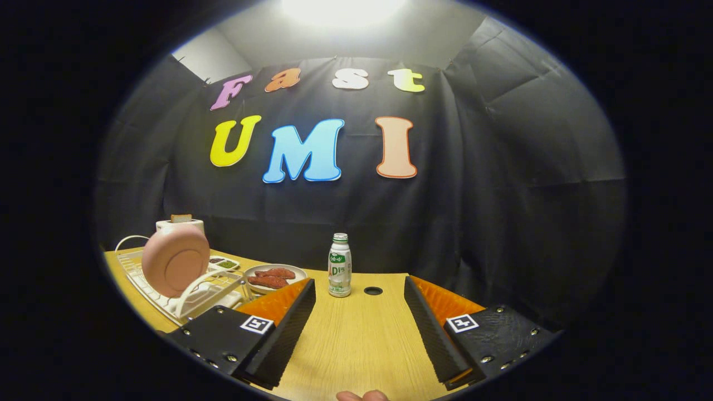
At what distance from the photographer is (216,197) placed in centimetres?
65.6

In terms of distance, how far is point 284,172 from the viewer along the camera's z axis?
66.7 cm

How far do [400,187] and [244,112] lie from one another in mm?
904

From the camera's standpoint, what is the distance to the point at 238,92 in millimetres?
683

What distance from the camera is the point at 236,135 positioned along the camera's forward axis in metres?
0.67

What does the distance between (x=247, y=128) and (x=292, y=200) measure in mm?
504

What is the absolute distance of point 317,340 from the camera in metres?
0.22

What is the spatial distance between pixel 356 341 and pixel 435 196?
627 mm

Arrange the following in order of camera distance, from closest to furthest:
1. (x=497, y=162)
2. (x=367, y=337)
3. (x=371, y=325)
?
1. (x=367, y=337)
2. (x=371, y=325)
3. (x=497, y=162)

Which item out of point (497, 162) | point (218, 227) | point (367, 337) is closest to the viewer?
point (367, 337)

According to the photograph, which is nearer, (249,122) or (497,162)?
(497,162)

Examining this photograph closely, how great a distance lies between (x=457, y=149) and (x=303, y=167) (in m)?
0.64

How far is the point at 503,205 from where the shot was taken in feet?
1.61

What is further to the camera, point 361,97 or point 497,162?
point 361,97

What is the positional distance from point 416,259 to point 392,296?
29.3 cm

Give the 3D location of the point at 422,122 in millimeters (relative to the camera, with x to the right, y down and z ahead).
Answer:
(260, -426, 683)

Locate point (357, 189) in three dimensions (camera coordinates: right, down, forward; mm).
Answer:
(-19, -77, 657)

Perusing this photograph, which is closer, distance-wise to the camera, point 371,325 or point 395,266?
point 371,325

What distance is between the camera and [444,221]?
0.69m

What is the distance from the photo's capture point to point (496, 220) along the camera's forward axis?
1.696 feet

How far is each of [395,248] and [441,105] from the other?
2.583 feet

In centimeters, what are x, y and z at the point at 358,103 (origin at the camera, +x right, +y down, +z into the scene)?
(-1.8, -52.7, 68.6)

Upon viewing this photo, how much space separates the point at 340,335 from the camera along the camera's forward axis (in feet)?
0.81
